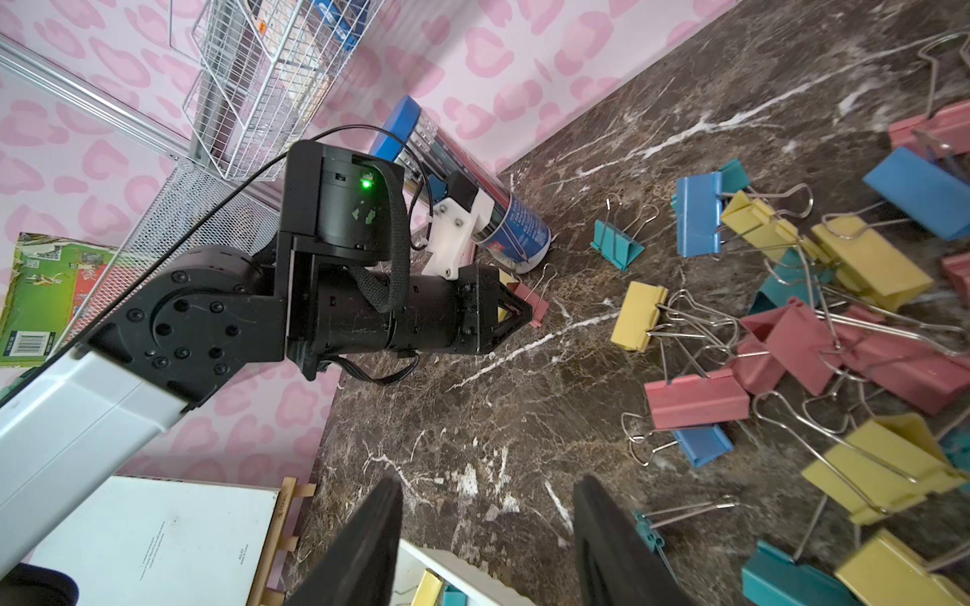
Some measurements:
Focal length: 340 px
To find the pink binder clip seen at (793, 333) in a copy of this photo flipped top-to-bottom, should you look on the right or left?
=> Right
To make the centring error on the pink binder clip seen at (793, 333) worse, should the camera be rotated right or left?
=> Left
If the aim is to nudge the yellow binder clip seen at (877, 562) so it ends up nearer the blue binder clip seen at (698, 205), should the gripper contact the yellow binder clip seen at (877, 562) on its right or left side from the camera's perspective?
=> Right
Is a leftward move in the image the correct choice for getting from the yellow binder clip seen at (877, 562) to the blue binder clip seen at (698, 205)?
=> Yes
Reading the picture as a north-up map, is the pink binder clip seen at (793, 333) further south than the blue binder clip seen at (698, 205)?
=> Yes
